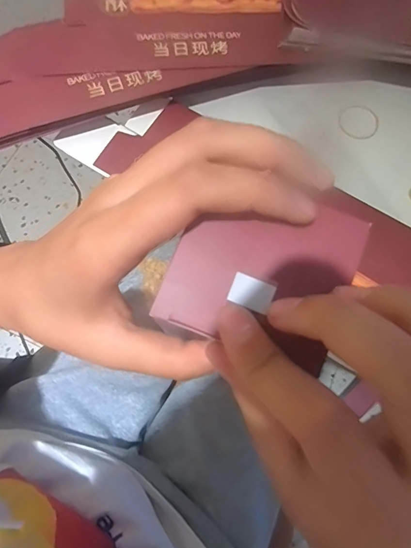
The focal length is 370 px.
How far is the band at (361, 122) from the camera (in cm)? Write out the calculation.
Opposite edges: (338, 122), (378, 122)
Actual size ≈ 4.6 cm
Size in the image = 378 - 338 = 40 px
Distance from the camera = focal length × actual size / size in the image = 370 × 4.6 / 40 = 42.5 cm
